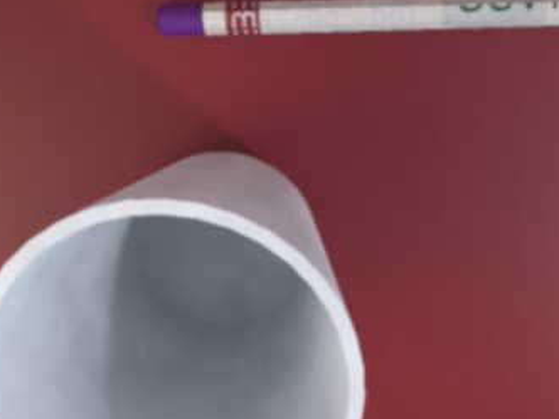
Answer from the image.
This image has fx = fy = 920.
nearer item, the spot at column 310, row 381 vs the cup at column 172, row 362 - The spot at column 310, row 381
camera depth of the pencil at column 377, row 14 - 25.5 centimeters
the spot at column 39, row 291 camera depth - 21.0 centimeters
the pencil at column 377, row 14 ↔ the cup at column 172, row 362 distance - 11.3 centimeters
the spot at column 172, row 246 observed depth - 28.1 centimeters
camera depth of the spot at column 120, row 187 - 28.2 centimeters
